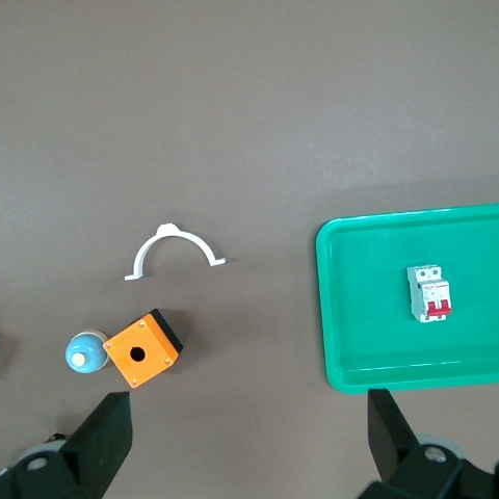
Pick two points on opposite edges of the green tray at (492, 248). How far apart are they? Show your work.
Physical size ≈ 26.1 cm
Opposite edges: (431, 210), (445, 386)
Size in pixels = √((445 − 431)² + (386 − 210)²) = 177 px
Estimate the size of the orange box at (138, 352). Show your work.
Physical size ≈ 9.0 cm
Opposite edges: (118, 367), (172, 330)
Size in pixels = √((172 − 118)² + (367 − 330)²) = 65 px
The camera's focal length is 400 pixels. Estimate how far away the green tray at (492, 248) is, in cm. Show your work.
Depth = focal length × physical size / size in pixels = 400 × 26.1 / 177 = 59.0 cm
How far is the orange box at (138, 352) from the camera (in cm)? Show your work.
Depth = focal length × physical size / size in pixels = 400 × 9.0 / 65 = 55.4 cm
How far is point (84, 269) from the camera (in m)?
0.615
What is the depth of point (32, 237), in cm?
61.1
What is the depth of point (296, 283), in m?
0.609
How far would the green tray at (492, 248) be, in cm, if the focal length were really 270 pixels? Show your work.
Depth = focal length × physical size / size in pixels = 270 × 26.1 / 177 = 39.8 cm
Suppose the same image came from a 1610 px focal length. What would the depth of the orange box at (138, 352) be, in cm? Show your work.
Depth = focal length × physical size / size in pixels = 1610 × 9.0 / 65 = 222.9 cm
